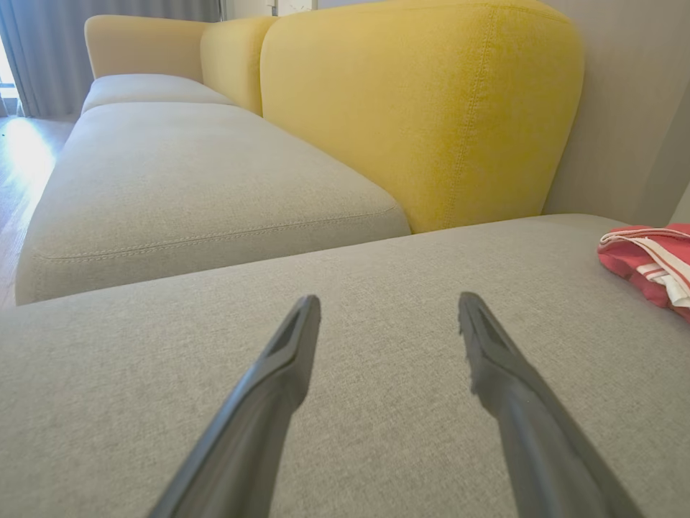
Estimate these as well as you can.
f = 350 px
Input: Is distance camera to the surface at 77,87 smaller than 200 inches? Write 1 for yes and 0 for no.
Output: 1
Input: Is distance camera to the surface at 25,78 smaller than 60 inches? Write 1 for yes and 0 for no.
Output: 0
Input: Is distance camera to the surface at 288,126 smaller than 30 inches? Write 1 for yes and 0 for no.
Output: 0
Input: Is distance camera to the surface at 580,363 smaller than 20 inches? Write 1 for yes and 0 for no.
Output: 1
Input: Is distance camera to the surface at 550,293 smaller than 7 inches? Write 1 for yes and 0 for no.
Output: 0
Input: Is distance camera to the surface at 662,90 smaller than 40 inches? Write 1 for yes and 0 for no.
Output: 1
